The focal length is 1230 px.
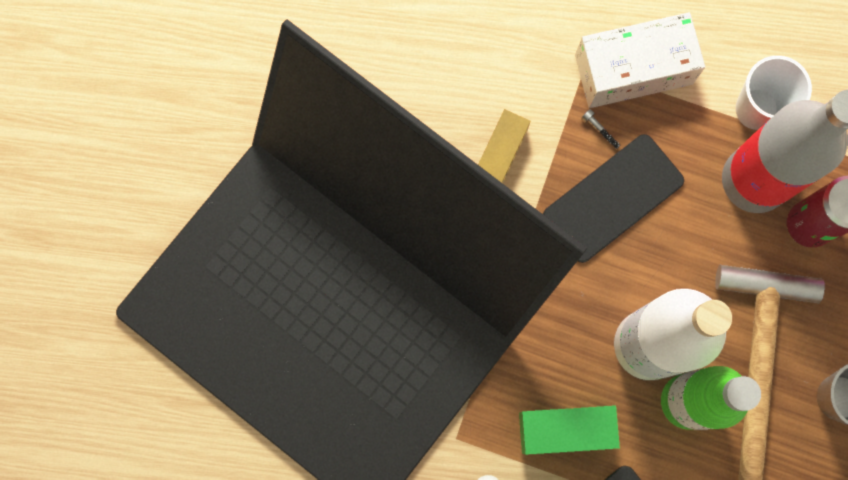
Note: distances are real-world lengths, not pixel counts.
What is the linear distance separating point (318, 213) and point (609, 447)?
0.396 m

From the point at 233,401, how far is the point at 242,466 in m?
0.070

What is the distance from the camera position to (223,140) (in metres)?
1.365

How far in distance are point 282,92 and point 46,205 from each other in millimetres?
313

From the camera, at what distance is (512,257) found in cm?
120.2

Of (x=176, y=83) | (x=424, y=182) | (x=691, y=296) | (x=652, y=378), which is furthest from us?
(x=176, y=83)

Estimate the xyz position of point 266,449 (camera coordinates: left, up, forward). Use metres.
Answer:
(0.168, -0.223, 1.312)

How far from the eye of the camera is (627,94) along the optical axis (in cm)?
134.8

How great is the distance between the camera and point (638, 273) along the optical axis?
1.341 metres

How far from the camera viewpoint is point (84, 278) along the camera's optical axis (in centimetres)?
134.1

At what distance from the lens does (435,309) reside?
52.08 inches

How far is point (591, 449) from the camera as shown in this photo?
1261 mm

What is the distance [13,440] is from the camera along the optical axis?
1313mm

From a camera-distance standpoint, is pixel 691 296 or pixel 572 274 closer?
pixel 691 296

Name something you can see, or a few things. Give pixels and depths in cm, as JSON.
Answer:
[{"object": "bottle", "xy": [672, 335], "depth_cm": 110.6}]

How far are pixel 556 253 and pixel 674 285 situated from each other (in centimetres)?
24.0

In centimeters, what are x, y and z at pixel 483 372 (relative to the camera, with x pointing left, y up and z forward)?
(-6.3, -14.1, 131.2)

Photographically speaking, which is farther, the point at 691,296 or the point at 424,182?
the point at 424,182
